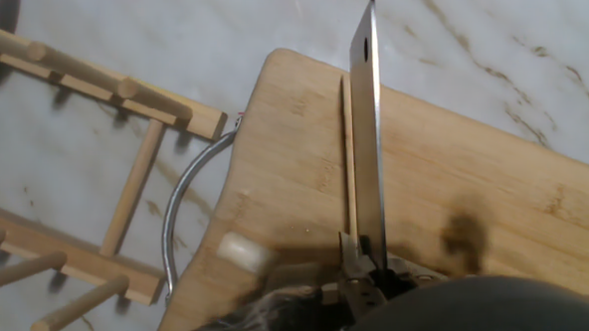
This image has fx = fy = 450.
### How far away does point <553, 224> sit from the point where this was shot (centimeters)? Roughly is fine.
29 centimeters

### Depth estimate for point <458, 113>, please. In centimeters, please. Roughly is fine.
29 centimeters

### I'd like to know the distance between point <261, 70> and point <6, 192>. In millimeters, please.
191 millimeters

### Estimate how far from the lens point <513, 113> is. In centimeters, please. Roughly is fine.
31 centimeters

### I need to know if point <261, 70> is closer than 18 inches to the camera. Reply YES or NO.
YES

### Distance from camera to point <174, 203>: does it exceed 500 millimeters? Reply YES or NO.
NO

